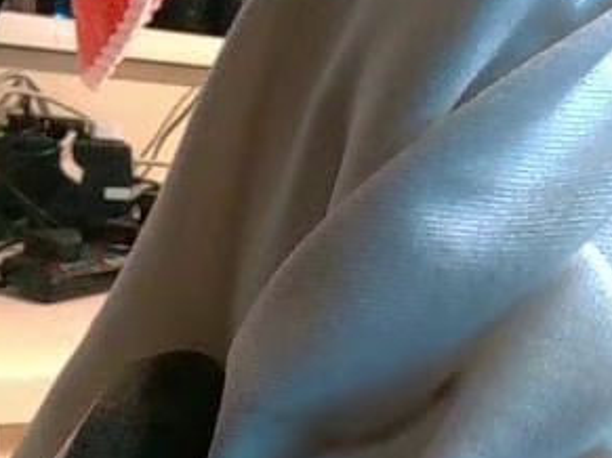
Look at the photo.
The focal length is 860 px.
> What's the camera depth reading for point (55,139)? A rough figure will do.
It's 0.82 metres away.
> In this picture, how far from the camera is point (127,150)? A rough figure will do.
0.84 metres or so.
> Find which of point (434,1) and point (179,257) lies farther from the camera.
Point (179,257) is the farther one.
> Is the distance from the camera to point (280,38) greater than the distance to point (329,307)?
yes
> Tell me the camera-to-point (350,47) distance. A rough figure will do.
0.07 metres, roughly.
